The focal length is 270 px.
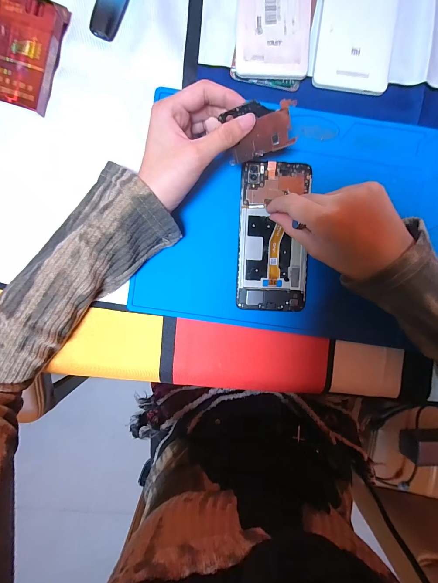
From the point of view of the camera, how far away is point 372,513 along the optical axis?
1.863 feet

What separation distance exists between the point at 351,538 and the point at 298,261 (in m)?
0.264

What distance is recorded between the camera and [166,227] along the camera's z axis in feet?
0.797

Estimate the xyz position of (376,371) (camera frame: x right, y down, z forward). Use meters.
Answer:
(0.172, 0.087, 0.294)

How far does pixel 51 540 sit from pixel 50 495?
0.173 meters

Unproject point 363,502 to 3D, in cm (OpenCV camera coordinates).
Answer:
(31.8, 46.5, 59.1)

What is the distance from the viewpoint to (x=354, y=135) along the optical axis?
0.277 m

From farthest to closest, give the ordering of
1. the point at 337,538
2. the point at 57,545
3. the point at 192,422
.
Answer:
the point at 57,545
the point at 192,422
the point at 337,538

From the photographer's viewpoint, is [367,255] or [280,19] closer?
[367,255]

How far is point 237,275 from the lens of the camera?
10.92 inches

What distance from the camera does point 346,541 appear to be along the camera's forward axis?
241 mm

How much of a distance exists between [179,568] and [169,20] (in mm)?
452

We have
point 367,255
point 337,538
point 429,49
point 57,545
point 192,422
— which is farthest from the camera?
point 57,545

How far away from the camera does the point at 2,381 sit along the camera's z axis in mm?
237

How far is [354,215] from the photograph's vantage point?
0.641 ft

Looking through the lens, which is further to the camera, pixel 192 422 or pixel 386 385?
pixel 192 422

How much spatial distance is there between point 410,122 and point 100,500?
1.570 metres

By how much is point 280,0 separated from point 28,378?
1.435ft

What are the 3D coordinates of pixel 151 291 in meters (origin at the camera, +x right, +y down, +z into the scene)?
(-0.071, 0.000, 0.282)

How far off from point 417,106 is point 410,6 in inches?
3.75

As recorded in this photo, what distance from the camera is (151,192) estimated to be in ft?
0.729

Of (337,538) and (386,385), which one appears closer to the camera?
(337,538)

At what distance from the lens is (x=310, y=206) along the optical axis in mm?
212
